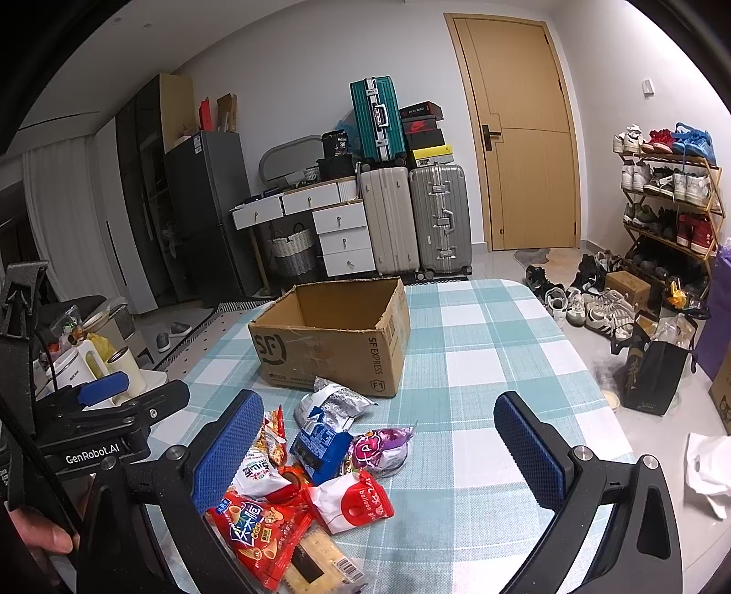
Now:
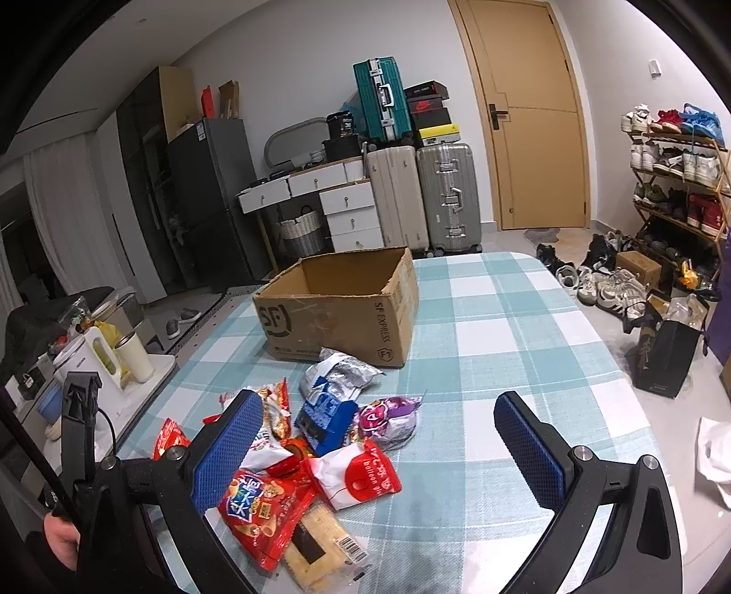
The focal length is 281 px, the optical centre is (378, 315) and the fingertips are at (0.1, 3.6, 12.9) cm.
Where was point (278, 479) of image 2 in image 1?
[277, 505]
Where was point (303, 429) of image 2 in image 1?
[299, 457]
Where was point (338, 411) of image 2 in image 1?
[334, 442]
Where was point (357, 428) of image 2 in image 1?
[352, 458]
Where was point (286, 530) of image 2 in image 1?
[286, 553]
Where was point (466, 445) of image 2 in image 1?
[455, 473]
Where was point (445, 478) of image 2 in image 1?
[435, 504]
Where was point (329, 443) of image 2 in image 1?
[325, 472]
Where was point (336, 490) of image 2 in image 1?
[333, 516]
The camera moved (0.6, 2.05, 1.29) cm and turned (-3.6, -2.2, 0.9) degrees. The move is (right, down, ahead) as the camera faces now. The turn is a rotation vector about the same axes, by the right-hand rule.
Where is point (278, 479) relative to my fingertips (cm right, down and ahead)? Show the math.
In image 1: (277, 505)
Lens distortion: too large to triangulate
Depth ≈ 20.9 cm
Right of the camera ≈ -9.0 cm
Down from the camera ≈ 14.7 cm
Offset = (right, down, depth) - fingertips = (-9.0, 14.7, 20.9) - (0.1, 3.6, 12.9) = (-9.1, 11.1, 8.0) cm
Is that point where the fingertips would close? no
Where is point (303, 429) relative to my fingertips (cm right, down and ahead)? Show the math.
In image 1: (299, 457)
Lens distortion: too large to triangulate
Depth ≈ 28.1 cm
Right of the camera ≈ -8.2 cm
Down from the camera ≈ 12.5 cm
Offset = (right, down, depth) - fingertips = (-8.2, 12.5, 28.1) - (0.1, 3.6, 12.9) = (-8.3, 8.9, 15.2) cm
Is that point where the fingertips would close? no
